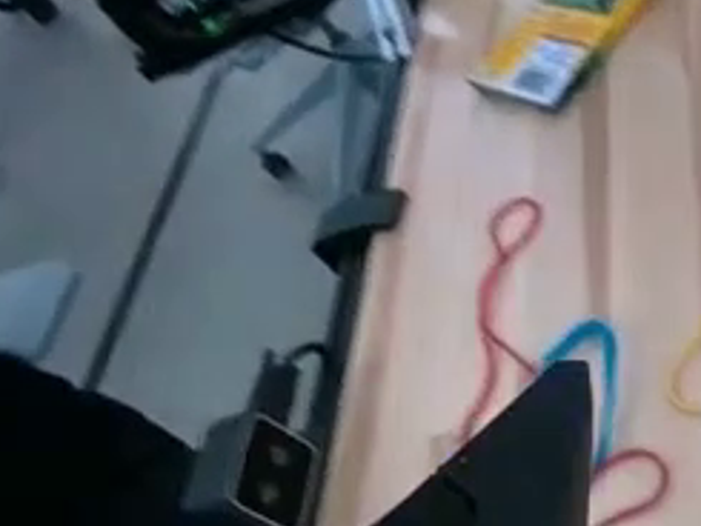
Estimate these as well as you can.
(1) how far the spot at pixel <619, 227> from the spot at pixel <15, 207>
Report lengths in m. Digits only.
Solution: 3.088
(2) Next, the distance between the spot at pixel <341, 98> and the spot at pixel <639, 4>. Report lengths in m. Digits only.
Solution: 1.913
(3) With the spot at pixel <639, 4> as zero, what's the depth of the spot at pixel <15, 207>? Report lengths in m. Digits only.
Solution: 2.777
